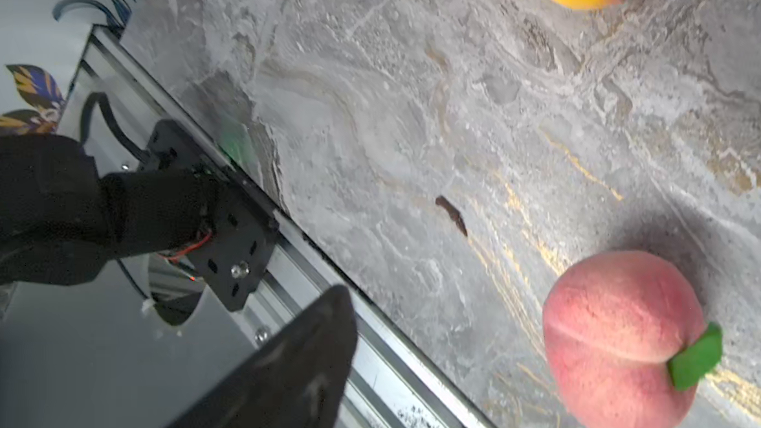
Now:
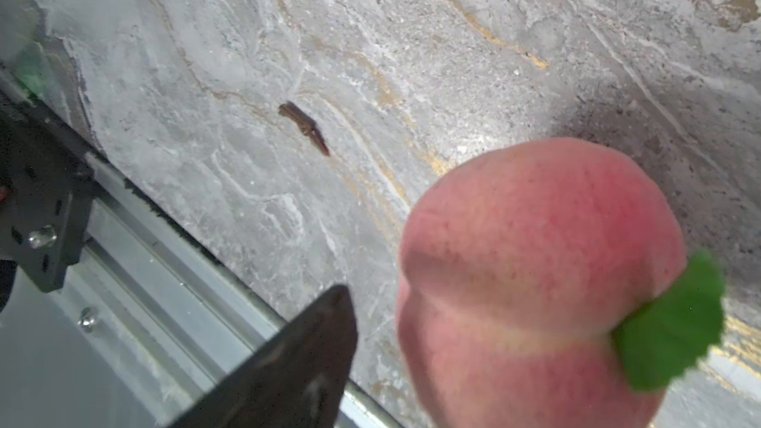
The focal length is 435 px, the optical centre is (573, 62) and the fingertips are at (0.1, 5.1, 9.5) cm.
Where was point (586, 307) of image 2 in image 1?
[658, 345]
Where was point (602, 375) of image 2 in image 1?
[664, 381]
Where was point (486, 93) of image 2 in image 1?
[582, 209]
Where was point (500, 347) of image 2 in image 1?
[615, 360]
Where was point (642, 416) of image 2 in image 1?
[681, 408]
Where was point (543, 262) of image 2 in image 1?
[638, 319]
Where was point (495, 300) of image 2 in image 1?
[614, 336]
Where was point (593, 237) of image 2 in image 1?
[661, 310]
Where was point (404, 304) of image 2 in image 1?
[553, 337]
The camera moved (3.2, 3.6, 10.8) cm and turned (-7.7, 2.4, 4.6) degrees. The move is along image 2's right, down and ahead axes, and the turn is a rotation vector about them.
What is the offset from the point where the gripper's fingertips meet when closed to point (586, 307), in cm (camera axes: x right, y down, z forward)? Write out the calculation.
Same point in image 1: (658, 345)
Lens distortion: small
Corrected for the turn = (658, 345) rotated by (7.7, -2.4, -4.6) degrees = (652, 260)
Parallax in x = 652 - 586 = 66 px
Pixels from centre = 652 - 573 = 79 px
Depth = (focal length * move right - pixels from centre * move ahead) / parallax = (435 * 3.2 - 79 * 10.8) / 66 = (1392 - 853.2) / 66 = 538.8 / 66 = 8.2 cm
Right of the camera ≈ 0.2 cm
Down from the camera ≈ 4.3 cm
From the fingertips = (right, down, depth) - fingertips = (0.2, 4.3, 8.2) - (0.1, 5.1, 9.5) = (0.1, -0.8, -1.3) cm
If I closed now, would that point be between the fingertips? maybe
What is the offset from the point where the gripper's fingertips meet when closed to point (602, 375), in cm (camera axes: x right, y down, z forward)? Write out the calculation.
Same point in image 1: (664, 381)
Lens distortion: small, but non-square pixels can throw off triangulation
Depth ≈ 8.5 cm
Right of the camera ≈ 0.6 cm
Down from the camera ≈ 5.7 cm
From the fingertips = (right, down, depth) - fingertips = (0.6, 5.7, 8.5) - (0.1, 5.1, 9.5) = (0.5, 0.6, -1.0) cm
If I closed now, would that point be between the fingertips? yes
